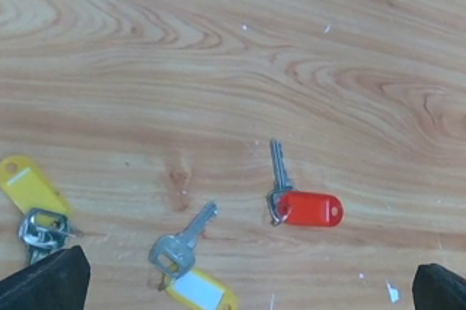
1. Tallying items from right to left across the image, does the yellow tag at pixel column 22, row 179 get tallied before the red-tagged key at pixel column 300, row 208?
no
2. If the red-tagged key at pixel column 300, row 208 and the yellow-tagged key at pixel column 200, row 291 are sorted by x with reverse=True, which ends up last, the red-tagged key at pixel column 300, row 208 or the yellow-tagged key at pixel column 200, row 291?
the yellow-tagged key
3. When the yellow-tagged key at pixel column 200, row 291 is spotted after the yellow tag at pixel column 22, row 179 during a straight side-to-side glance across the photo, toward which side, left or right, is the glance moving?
right
